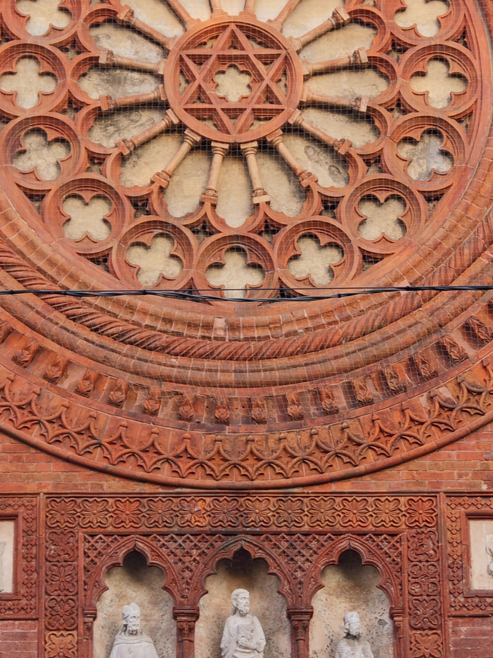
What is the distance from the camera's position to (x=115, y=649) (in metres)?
20.9

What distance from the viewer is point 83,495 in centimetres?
2133

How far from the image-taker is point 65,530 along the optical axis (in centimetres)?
2124

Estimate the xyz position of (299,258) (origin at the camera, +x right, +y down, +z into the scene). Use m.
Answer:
(0.41, -0.54, 22.75)

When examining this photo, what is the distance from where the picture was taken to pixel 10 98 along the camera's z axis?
23049 millimetres

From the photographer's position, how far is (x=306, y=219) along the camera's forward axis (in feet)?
74.6

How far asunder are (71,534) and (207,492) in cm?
102

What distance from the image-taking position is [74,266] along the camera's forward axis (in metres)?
22.4

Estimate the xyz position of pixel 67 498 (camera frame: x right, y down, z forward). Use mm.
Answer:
(-1282, 1206, 21310)

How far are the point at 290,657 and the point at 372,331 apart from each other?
100 inches

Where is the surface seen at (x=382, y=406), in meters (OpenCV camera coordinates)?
(0.99, 0.56, 21.72)

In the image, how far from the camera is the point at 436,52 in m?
23.2

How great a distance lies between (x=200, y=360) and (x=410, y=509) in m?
1.94

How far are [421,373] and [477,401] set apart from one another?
474mm

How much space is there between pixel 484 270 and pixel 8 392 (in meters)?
3.67

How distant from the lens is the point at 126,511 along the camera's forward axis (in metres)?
21.3

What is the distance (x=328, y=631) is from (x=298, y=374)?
192 centimetres

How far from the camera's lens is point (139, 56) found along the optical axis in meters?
23.4
